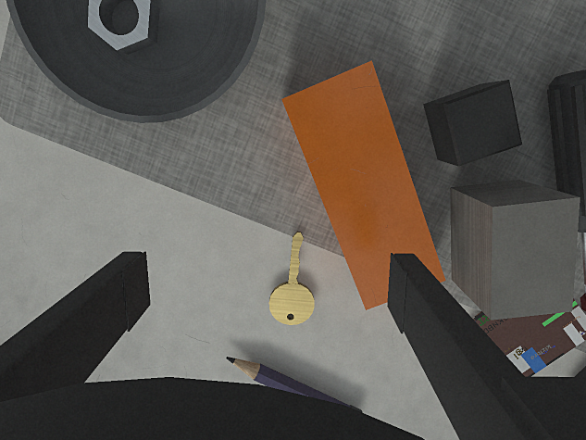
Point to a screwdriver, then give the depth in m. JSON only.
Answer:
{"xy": [571, 145], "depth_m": 0.192}

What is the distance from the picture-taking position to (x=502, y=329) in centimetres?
23.4

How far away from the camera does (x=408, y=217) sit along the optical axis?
7.64 inches

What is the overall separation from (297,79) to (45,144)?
13.1cm

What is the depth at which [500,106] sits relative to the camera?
17.5 cm

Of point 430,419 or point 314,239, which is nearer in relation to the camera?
point 314,239

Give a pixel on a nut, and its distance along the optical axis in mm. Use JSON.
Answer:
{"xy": [107, 30], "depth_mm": 176}

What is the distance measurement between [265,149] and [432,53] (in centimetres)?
9.3

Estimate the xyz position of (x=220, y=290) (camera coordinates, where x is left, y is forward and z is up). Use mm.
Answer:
(40, 228, -39)

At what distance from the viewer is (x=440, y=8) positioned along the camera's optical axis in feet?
0.628

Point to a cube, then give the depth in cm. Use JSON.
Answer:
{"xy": [473, 123], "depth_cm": 17.7}

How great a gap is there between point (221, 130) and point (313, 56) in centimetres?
5.7

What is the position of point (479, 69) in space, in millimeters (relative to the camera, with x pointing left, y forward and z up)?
(-90, 199, 73)

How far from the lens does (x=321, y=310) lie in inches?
9.13

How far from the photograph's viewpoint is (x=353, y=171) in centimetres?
18.8

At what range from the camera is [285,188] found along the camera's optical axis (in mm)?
212

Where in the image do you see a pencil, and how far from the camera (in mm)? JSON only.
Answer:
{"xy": [280, 381], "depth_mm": 233}

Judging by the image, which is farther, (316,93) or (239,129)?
(239,129)

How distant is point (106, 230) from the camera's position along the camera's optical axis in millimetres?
218

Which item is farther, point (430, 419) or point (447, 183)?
point (430, 419)

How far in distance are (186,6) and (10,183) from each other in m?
0.128

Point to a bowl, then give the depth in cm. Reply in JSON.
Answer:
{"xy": [151, 73], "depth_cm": 19.2}

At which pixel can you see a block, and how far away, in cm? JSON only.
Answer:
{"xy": [514, 247], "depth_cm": 17.4}
